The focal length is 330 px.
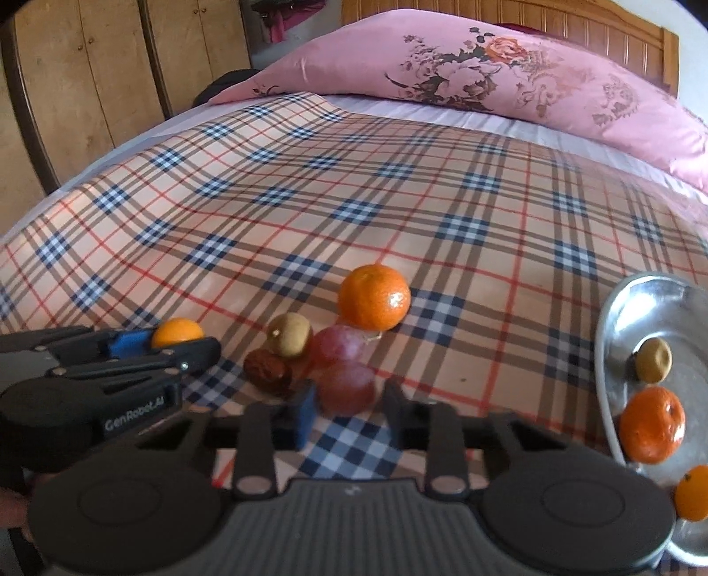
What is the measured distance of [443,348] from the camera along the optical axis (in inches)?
7.35

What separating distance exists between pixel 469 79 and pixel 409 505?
0.736m

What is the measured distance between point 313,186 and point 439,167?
0.146 m

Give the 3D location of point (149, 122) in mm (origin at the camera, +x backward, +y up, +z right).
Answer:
(-1353, 1046, -1131)

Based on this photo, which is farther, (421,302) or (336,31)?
(336,31)

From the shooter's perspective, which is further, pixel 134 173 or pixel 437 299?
pixel 134 173

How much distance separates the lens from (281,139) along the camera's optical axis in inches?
18.22

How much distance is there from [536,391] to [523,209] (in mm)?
193

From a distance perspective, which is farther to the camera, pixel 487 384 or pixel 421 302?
pixel 421 302

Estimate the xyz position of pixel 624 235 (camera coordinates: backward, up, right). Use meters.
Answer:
(-0.239, 0.075, 0.267)

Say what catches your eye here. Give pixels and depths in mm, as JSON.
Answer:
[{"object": "mandarin", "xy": [374, 304], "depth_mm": 183}, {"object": "wrinkled red date", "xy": [268, 371], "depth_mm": 172}, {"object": "yellow-green fruit", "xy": [290, 340], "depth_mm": 176}, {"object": "metal dish", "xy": [620, 319], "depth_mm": 160}]

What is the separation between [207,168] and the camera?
387 millimetres

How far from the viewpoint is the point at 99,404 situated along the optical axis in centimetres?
8.7

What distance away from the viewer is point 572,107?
47.0 cm

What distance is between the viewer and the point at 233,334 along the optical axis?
211 mm

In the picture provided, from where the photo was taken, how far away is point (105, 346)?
6.08 inches

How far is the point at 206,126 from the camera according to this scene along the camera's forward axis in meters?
0.420

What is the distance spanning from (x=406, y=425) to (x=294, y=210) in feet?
0.865
